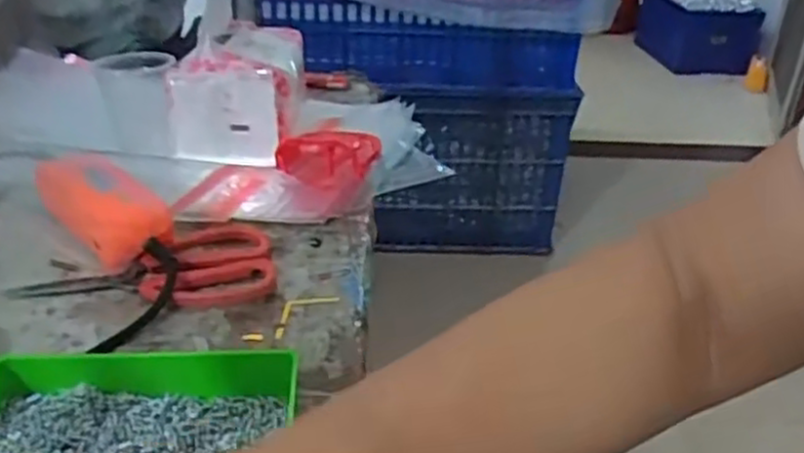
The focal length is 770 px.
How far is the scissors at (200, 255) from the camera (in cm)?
51.9
